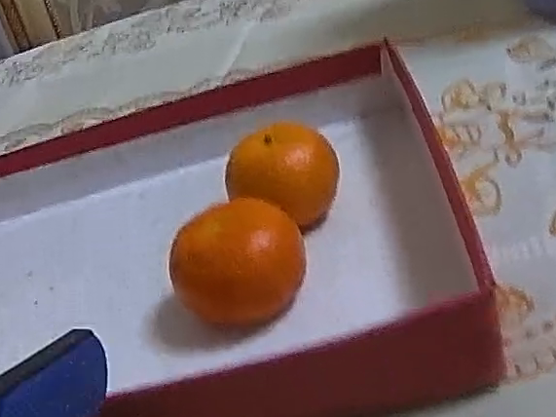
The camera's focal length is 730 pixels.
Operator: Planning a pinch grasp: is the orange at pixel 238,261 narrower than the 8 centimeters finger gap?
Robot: yes
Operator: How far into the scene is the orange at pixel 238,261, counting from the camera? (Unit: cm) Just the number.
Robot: 21.7
